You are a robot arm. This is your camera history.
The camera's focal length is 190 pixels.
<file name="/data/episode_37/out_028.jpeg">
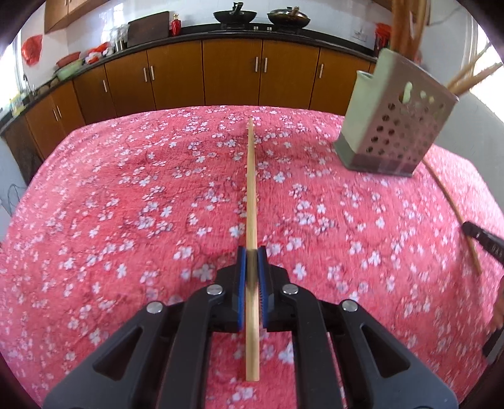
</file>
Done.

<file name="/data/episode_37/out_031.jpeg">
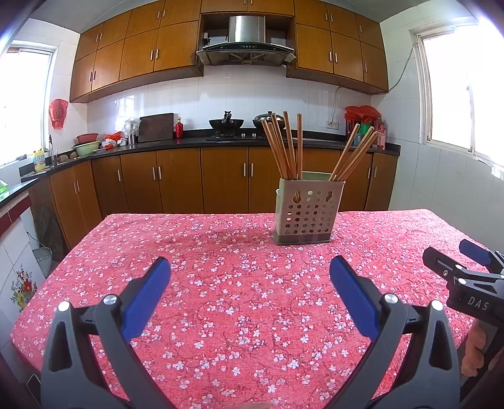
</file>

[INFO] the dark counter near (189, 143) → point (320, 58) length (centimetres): 145.9
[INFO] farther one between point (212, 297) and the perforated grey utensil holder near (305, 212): perforated grey utensil holder near (305, 212)
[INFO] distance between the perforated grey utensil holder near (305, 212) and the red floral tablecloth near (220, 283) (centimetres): 20.9
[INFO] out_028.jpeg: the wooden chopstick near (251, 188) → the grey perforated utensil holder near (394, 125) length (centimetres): 16.4
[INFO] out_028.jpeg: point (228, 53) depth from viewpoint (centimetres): 93.5
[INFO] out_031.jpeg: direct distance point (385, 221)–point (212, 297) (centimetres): 54.6
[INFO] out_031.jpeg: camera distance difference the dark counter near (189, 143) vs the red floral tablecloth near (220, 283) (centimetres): 111.9
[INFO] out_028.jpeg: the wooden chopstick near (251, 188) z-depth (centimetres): 15.4
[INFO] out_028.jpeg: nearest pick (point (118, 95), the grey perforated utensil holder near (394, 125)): grey perforated utensil holder near (394, 125)
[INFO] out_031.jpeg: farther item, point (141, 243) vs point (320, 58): point (320, 58)
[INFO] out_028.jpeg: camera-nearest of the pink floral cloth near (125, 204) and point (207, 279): point (207, 279)
